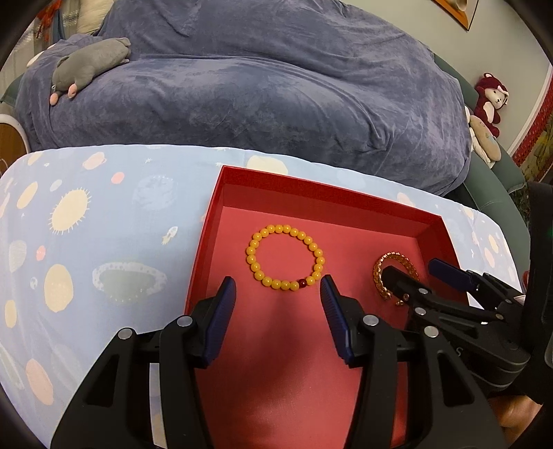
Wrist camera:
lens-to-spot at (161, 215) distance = 18 centimeters.
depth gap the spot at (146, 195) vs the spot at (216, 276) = 3 centimeters.
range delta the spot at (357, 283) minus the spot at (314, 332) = 3 centimeters.
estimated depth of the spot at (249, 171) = 17 centimeters.
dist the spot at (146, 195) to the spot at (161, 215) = 3 centimeters.
